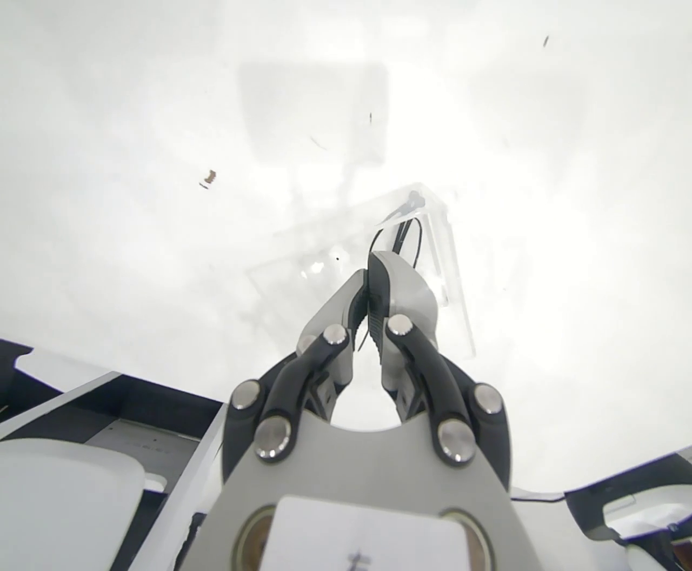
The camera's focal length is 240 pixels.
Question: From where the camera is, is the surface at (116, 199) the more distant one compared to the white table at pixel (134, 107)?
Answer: Yes

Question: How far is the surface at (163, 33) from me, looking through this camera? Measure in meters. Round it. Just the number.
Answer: 0.10

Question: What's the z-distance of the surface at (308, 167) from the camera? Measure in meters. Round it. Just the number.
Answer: 0.12

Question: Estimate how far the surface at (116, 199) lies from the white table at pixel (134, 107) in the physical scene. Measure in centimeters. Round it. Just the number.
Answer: 5

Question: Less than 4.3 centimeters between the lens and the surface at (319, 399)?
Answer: No

